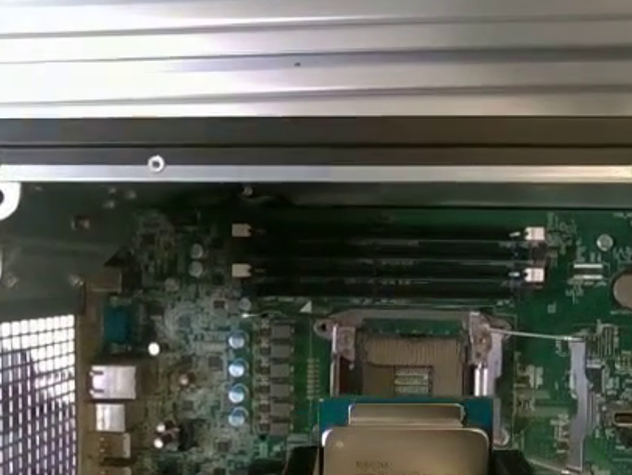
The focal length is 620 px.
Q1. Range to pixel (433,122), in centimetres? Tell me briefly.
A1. 17.6cm or so.

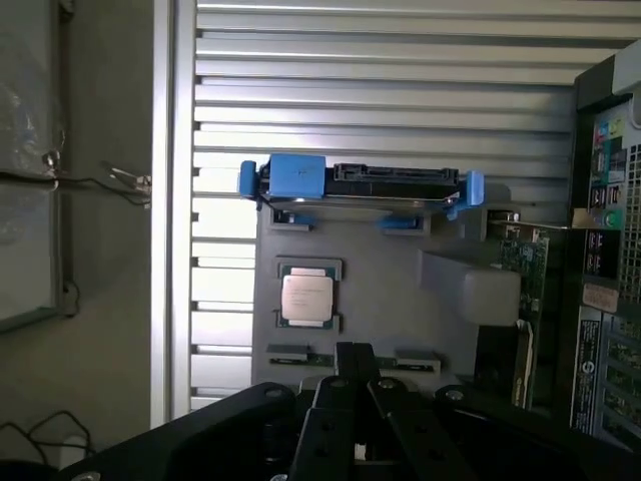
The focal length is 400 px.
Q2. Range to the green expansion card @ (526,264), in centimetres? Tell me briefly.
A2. 27.9cm or so.

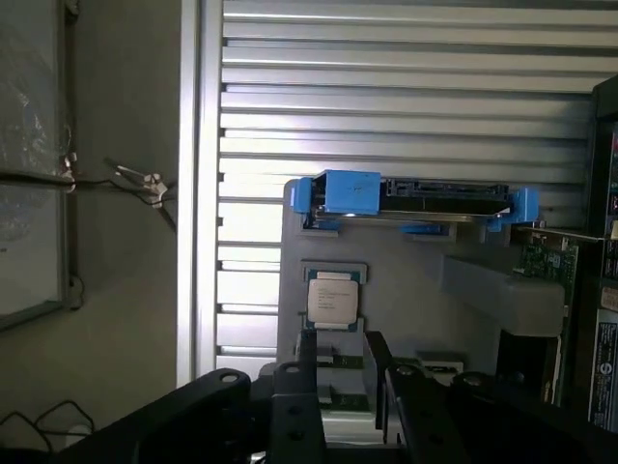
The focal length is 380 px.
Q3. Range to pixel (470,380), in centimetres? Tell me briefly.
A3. 10.7cm or so.

